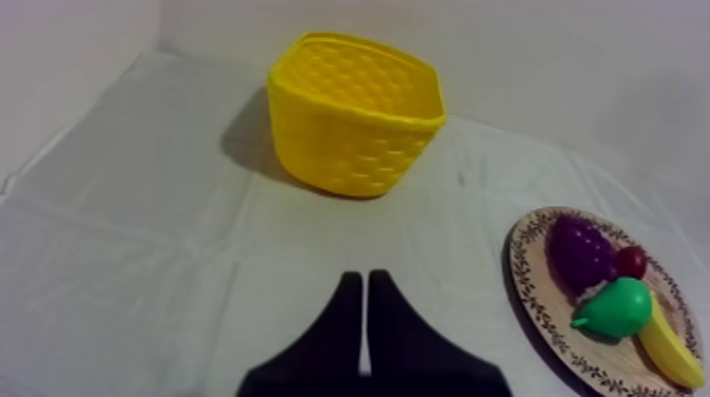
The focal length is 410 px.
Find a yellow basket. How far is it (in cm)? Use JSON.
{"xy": [358, 115], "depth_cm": 37.3}
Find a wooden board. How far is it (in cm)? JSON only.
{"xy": [612, 365], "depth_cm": 34.0}
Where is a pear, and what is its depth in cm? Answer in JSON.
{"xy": [615, 315], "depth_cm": 35.2}
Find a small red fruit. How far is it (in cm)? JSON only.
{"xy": [630, 261], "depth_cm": 43.0}
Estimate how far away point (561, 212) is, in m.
0.53
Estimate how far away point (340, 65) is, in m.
0.57
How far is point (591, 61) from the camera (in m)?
0.63
